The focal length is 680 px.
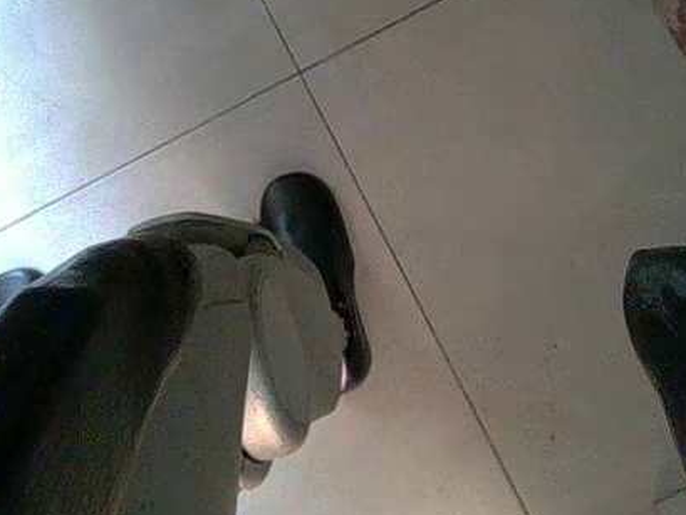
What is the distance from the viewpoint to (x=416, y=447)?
63.1cm

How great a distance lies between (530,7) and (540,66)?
5.2cm

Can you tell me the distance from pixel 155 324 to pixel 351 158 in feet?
1.703

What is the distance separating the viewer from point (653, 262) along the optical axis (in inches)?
3.59

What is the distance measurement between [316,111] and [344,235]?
0.370 feet

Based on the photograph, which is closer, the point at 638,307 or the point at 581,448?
the point at 638,307

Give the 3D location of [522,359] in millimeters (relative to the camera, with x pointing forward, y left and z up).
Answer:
(615, -161, -90)

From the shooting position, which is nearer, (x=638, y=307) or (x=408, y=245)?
(x=638, y=307)

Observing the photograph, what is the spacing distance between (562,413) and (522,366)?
56mm

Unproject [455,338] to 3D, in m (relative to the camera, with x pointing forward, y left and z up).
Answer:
(0.616, -0.101, -0.071)

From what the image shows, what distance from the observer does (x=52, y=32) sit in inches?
23.58

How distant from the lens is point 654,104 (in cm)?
58.5

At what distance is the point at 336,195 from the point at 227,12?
0.189 m

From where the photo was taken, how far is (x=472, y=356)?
0.617 metres

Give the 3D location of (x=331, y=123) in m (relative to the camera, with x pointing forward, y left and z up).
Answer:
(0.596, 0.010, 0.119)

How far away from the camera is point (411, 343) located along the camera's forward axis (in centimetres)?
61.8

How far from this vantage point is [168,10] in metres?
0.590

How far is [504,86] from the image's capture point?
0.586 meters

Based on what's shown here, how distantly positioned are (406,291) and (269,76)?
22.7 cm

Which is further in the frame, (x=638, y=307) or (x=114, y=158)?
(x=114, y=158)

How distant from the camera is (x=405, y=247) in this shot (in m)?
0.608
